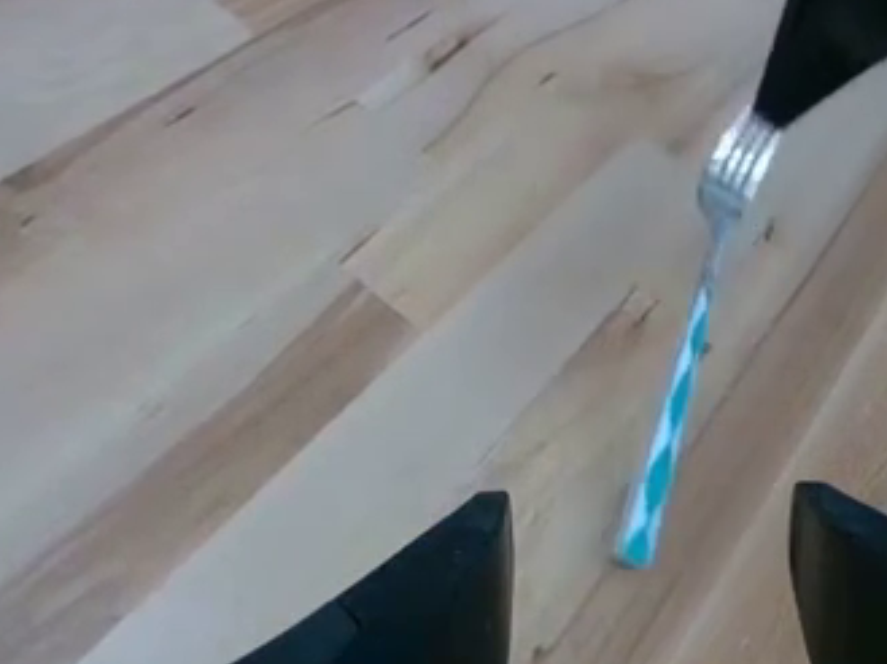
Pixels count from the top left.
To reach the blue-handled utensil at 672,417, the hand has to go right.
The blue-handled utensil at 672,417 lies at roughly 12 inches from the camera.
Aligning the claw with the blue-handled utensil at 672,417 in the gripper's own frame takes 1 inch to the right and 3 inches down.
